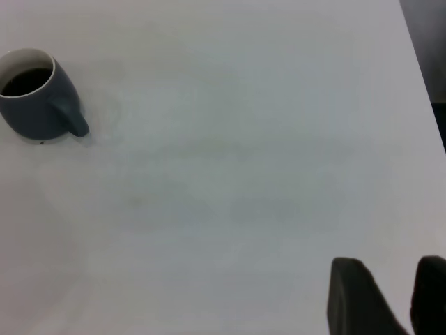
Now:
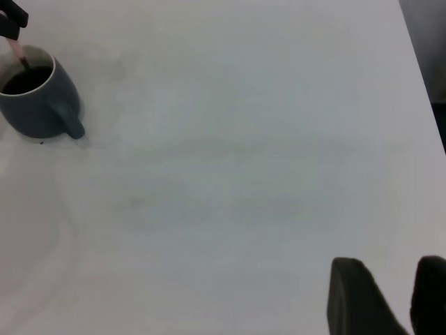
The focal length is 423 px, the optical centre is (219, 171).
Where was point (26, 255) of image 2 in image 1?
[26, 255]
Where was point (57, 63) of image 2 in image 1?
[57, 64]
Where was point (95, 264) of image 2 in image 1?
[95, 265]
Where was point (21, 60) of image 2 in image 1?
[20, 62]
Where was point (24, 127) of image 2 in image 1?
[25, 128]
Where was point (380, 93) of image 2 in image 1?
[380, 94]
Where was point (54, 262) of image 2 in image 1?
[54, 262]
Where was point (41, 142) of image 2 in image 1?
[41, 143]
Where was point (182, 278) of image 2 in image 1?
[181, 278]
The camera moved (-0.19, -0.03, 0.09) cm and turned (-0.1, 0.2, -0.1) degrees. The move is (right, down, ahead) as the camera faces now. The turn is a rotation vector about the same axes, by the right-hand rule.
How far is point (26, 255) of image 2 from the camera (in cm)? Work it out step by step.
Match in image 1: (26, 255)
Lens distortion: small
With the camera's turn undone = (26, 255) rotated by (0.1, -0.2, 0.1) degrees = (24, 254)
Shift in x = 24 - 26 = -2 px, too small to triangulate
Depth by eye ≈ 47.9 cm
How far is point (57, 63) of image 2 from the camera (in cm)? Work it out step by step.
Match in image 1: (57, 64)
Lens distortion: small
With the camera's turn undone = (57, 64) rotated by (0.1, -0.2, 0.1) degrees = (55, 63)
Shift in x = 55 - 57 = -2 px, too small to triangulate
Depth by eye ≈ 51.0 cm
